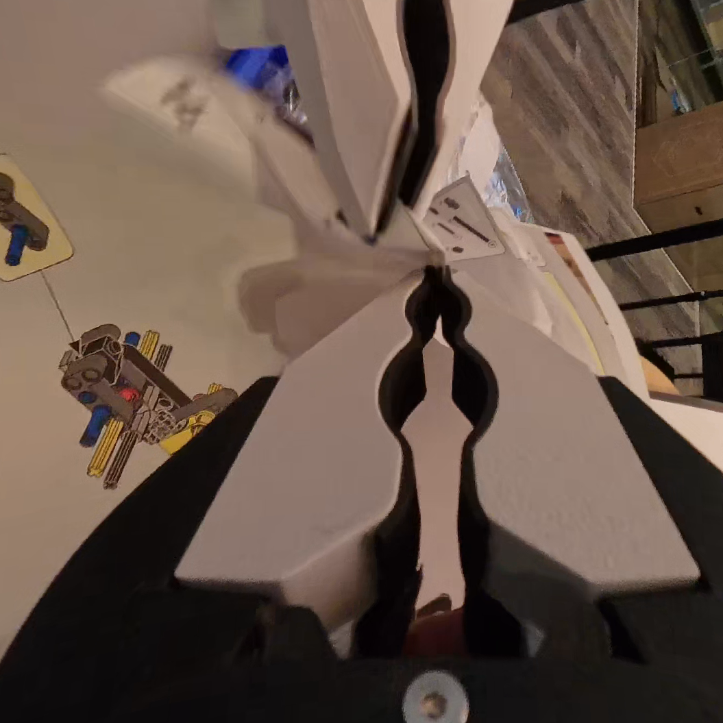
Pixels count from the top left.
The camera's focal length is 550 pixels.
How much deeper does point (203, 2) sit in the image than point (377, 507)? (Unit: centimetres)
approximately 37.2 centimetres
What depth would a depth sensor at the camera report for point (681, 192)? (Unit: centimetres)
approximately 277.8 centimetres
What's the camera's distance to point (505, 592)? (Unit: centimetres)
approximately 7.5 centimetres
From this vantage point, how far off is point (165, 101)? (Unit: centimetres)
approximately 20.8 centimetres
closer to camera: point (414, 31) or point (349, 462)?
point (349, 462)
